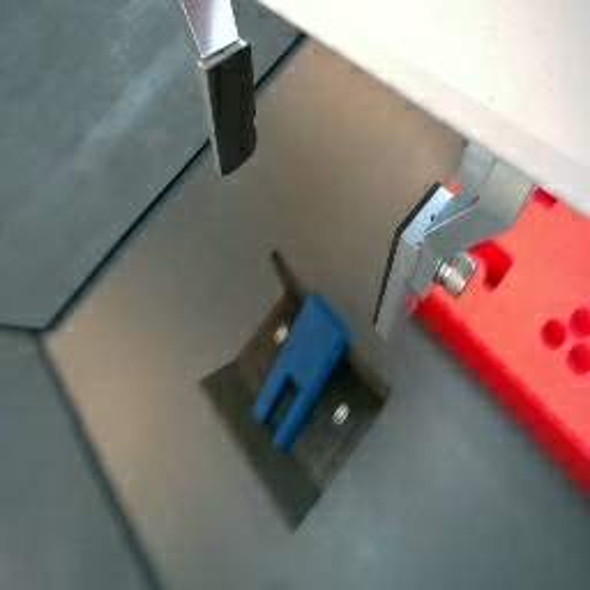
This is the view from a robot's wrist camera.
How far is point (19,376) from me, looking through this camera?
(A) 105.2 cm
(B) 73.5 cm
(C) 35.9 cm
(D) 51.4 cm
(C) 35.9 cm

What depth does the camera see point (425,328) at?
(A) 32.2 cm
(B) 58.4 cm
(C) 17.8 cm
(A) 32.2 cm

Estimate the true distance between point (517,478) and point (19,376).
(A) 152.2 cm
(B) 83.8 cm
(C) 46.2 cm
(C) 46.2 cm

From the camera's point of view, which is nearer: point (432,102) or point (448,362)?
(A) point (448,362)
(B) point (432,102)
(B) point (432,102)

I'd like the distance from the camera to point (72,439).
(A) 57.1 cm
(B) 34.6 cm
(B) 34.6 cm

please estimate depth for point (448,425)
(A) 16.3 cm
(B) 4.8 cm
(C) 8.9 cm
(D) 30.1 cm
(D) 30.1 cm

